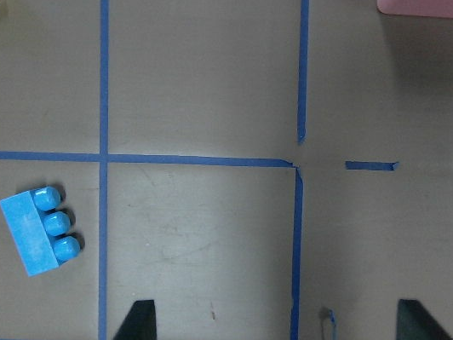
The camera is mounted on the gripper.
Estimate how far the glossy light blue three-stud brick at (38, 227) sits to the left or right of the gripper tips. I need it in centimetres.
left: 25.7 centimetres

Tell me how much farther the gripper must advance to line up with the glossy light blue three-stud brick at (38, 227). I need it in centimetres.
about 29.1 centimetres

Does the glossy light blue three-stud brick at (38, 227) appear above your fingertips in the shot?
yes

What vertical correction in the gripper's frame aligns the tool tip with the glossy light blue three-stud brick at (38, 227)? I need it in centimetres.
down: 4.9 centimetres

